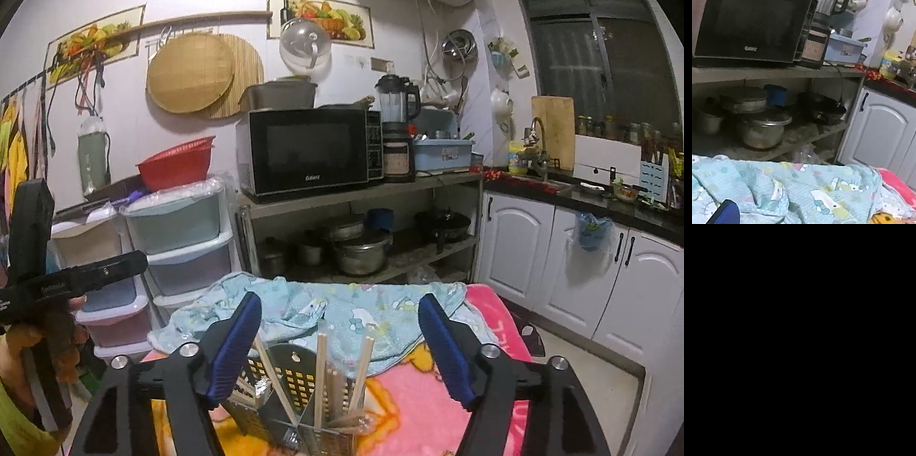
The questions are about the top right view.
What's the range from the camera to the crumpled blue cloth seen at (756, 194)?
44.2 centimetres

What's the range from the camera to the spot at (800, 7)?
76.9 centimetres

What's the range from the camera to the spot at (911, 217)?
55.0 centimetres

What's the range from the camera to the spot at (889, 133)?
145.2 centimetres

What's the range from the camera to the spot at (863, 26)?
171.8 centimetres

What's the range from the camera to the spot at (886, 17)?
162.0 centimetres

